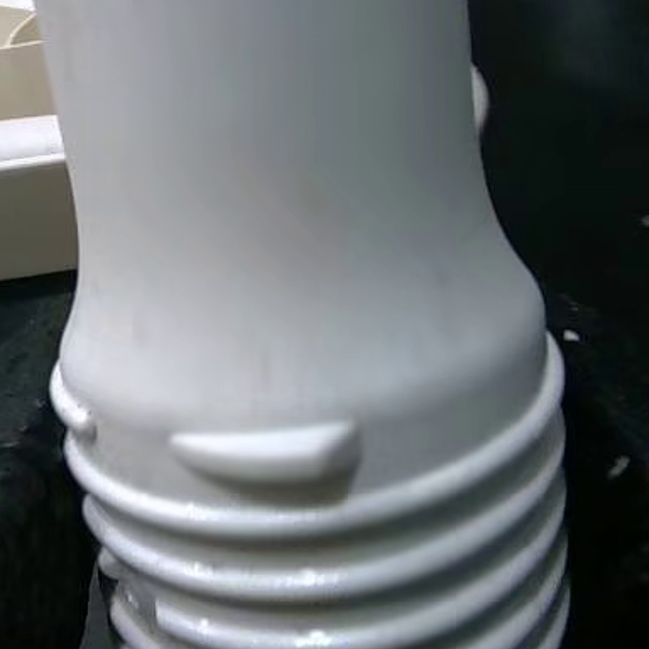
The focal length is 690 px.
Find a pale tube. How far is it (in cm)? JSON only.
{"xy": [310, 376], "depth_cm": 5.4}
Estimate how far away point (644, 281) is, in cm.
14.2
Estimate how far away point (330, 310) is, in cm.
5.5
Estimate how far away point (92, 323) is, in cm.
6.2
